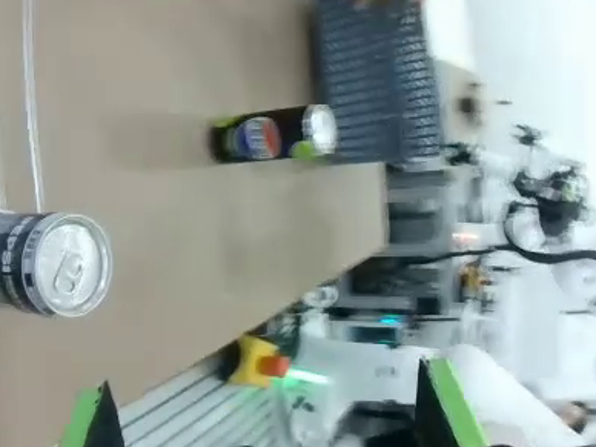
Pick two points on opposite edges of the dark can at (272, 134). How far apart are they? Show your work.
Actual span ≈ 5.6 cm
Edge pixels: (271, 111), (274, 159)
Span in pixels = sqrt((274 - 271)^2 + (159 - 111)^2) = 48 px
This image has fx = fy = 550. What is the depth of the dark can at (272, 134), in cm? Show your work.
Depth = focal length * actual span / span in pixels = 550 * 5.6 / 48 = 64.2 cm
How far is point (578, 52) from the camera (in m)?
3.81
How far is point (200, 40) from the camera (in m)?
0.62
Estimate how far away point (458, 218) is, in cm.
276.5
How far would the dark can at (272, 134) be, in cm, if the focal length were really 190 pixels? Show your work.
Depth = focal length * actual span / span in pixels = 190 * 5.6 / 48 = 22.2 cm
